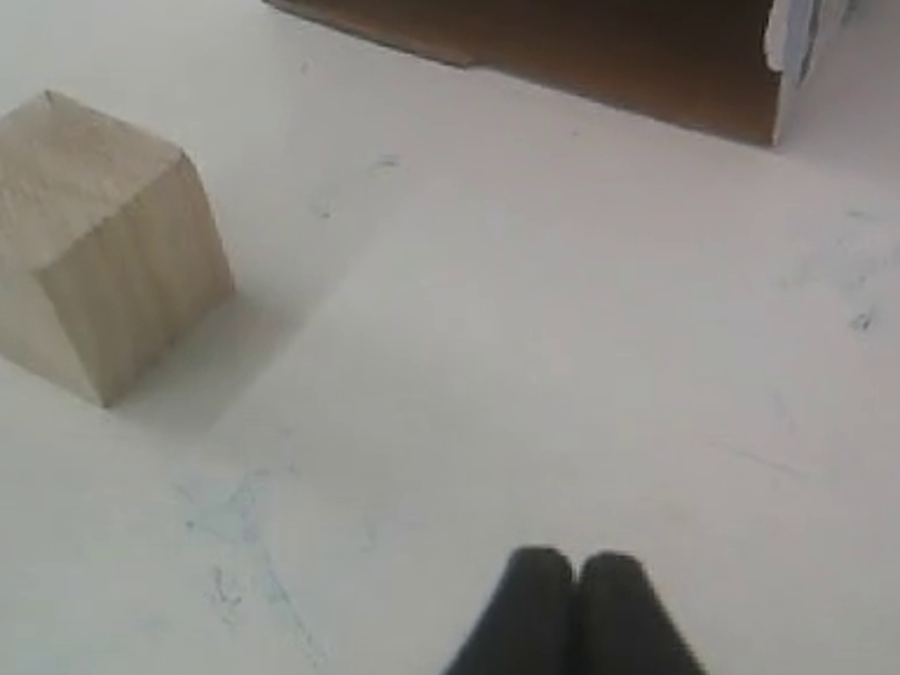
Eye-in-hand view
(1) Tell me whether the jaws would still fall short of the pale wooden cube at (66, 235) once pushed 50 centimetres along their axis. Answer yes or no.
Solution: no
(2) For alignment with the pale wooden cube at (66, 235), what lateral step should the arm take in cm? No need to be exact.
Solution: left: 14 centimetres
